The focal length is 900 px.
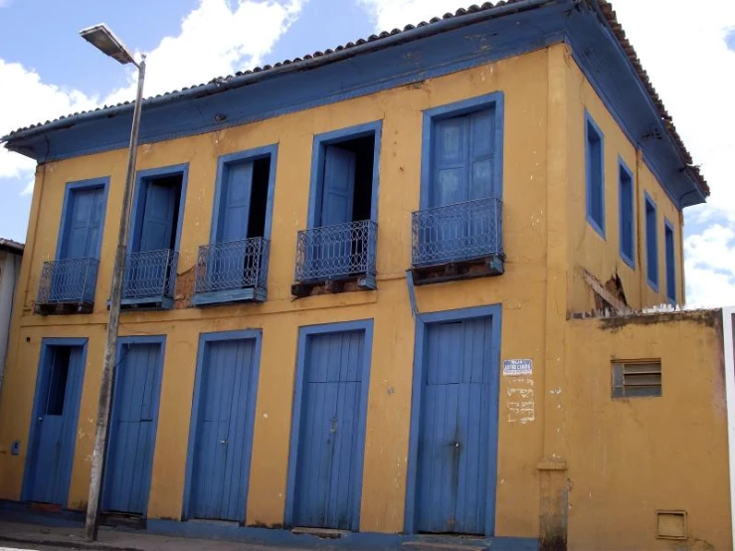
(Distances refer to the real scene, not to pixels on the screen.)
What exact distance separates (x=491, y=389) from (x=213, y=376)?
4.81 metres

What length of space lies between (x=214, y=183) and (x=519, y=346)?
6101 millimetres

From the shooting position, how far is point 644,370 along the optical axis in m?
9.95

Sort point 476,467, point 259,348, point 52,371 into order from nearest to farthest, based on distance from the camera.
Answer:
point 476,467 < point 259,348 < point 52,371

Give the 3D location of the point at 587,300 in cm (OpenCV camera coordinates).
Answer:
(277, 32, 1138)

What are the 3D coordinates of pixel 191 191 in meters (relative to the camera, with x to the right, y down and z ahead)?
(-2.87, -1.37, 14.75)

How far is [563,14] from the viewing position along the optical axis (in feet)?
36.9

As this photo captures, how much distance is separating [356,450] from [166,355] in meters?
3.93

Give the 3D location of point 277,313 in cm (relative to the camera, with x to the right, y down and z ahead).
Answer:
(-130, 56, 1318)

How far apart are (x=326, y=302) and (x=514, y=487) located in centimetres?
381

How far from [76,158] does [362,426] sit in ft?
26.4

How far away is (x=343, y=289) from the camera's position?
12578 millimetres

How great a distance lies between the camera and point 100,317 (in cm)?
1511

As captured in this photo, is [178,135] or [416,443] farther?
[178,135]

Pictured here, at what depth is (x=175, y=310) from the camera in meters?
14.3

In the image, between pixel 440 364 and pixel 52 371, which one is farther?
pixel 52 371

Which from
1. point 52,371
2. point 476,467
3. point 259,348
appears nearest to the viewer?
point 476,467

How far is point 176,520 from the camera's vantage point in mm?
13344

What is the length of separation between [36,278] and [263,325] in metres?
5.37

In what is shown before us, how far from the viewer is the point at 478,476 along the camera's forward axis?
11.0 meters

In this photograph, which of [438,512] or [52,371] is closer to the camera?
[438,512]

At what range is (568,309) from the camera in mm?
10695

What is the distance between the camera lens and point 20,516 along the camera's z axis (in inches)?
594
